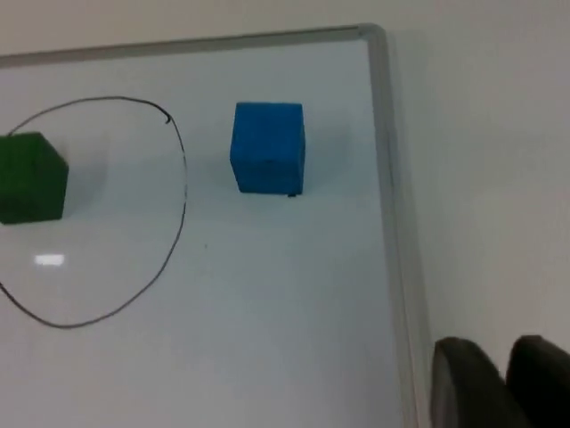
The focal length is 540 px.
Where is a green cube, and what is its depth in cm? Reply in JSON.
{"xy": [31, 176], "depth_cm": 39.4}
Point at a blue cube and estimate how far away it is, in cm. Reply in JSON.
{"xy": [268, 147], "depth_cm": 38.2}
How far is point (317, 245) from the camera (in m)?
0.400
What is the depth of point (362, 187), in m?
0.418
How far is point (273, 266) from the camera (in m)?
0.396
